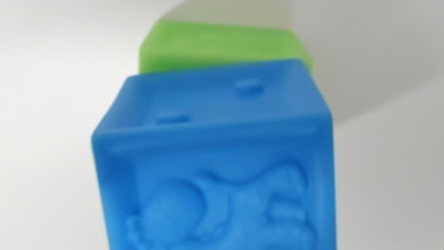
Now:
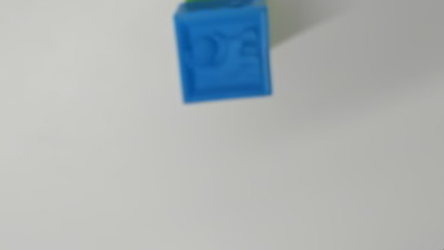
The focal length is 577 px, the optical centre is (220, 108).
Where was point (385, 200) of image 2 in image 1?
out of view
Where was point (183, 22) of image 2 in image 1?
[120, 150]
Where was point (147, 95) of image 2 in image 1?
[84, 222]
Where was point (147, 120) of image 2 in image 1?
out of view
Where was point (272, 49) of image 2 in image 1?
hidden
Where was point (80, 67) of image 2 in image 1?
out of view
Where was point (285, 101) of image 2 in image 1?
hidden
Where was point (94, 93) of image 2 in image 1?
out of view
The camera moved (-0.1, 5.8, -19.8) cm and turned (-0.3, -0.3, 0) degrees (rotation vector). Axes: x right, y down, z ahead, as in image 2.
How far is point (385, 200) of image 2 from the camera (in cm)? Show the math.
In image 1: out of view, so can't triangulate
Depth ≈ 47.3 cm
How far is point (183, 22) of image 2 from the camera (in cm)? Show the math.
In image 1: (120, 150)
Lens distortion: small
With the camera's turn undone = (120, 150) rotated by (0.3, 0.3, 0) degrees = (123, 147)
Shift in y = 147 - 22 = 125 px
Pixels from centre = 147 - 108 = 39 px
Depth = (focal length * move down - pixels from centre * move ahead) / shift = (577 * 5.8 - 39 * (-19.8)) / 125 = (3346.6 - (-772.2)) / 125 = 4118.8 / 125 = 33.0 cm
